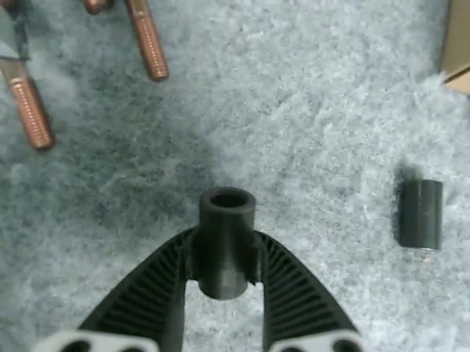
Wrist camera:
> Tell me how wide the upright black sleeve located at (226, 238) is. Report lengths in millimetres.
23 millimetres
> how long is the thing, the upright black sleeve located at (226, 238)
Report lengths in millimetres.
38 millimetres
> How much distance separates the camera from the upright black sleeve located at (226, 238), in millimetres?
103 millimetres
